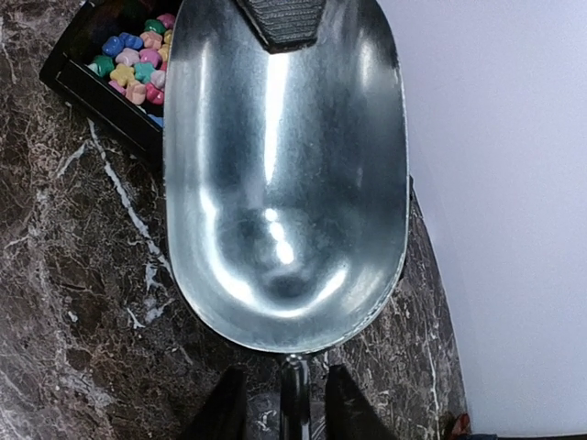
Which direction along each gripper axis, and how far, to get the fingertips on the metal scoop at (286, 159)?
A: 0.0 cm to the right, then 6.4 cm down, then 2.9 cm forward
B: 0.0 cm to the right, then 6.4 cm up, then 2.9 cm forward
B
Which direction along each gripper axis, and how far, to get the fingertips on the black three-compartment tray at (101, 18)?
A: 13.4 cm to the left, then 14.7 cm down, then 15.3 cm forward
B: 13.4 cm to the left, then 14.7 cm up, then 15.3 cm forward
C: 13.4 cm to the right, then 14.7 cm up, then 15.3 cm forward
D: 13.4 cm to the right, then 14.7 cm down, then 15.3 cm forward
B
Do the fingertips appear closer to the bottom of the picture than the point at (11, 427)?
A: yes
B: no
B
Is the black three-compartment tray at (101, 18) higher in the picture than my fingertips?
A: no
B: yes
B
